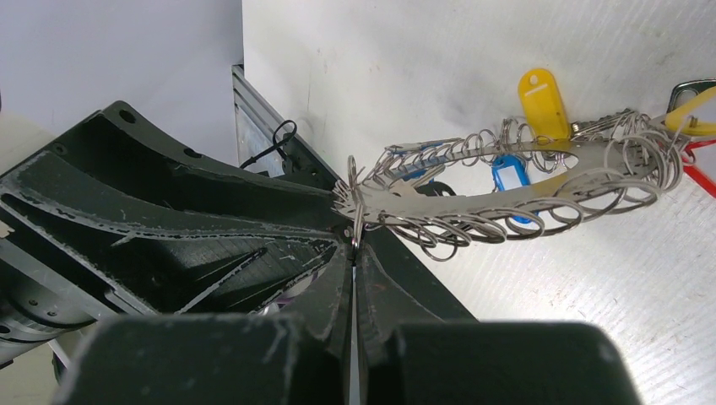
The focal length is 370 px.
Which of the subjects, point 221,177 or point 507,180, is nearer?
point 221,177

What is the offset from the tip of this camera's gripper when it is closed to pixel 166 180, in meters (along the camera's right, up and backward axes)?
(-0.089, 0.029, -0.021)

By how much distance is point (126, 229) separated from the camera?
133mm

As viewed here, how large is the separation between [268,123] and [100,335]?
1.881 feet

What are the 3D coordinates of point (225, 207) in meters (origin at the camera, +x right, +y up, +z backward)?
(-0.065, -0.001, -0.177)

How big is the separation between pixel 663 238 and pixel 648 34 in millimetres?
102

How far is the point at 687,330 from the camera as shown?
19.0cm

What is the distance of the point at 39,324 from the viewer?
0.164 metres

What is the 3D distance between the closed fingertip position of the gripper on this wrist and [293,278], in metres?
0.034

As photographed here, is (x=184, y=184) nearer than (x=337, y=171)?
Yes

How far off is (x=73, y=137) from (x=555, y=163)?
248 mm

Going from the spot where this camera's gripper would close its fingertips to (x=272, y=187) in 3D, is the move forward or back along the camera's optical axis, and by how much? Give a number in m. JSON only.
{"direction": "forward", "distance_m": 0.026}

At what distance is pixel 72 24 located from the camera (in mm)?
477

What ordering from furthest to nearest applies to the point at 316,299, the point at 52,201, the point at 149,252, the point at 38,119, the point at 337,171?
the point at 38,119 > the point at 337,171 > the point at 149,252 > the point at 52,201 > the point at 316,299

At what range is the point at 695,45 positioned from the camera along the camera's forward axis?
0.158m

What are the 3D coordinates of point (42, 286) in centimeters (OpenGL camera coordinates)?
(-12.4, -3.2, -14.1)

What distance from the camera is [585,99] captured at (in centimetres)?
19.8

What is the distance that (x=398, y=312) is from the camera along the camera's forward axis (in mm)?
77

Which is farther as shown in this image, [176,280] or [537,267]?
[537,267]

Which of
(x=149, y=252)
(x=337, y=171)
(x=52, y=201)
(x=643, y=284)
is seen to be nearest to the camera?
(x=52, y=201)

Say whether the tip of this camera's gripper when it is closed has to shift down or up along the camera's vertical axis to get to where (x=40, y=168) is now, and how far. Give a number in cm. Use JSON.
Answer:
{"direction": "up", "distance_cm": 3.1}

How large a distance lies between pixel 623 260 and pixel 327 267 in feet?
0.614

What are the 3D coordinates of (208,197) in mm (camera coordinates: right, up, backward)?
(-73, 4, -175)

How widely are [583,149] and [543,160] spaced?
31 mm

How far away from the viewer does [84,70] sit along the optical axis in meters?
0.515

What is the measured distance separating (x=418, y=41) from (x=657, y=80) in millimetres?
161

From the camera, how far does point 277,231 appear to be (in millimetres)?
151
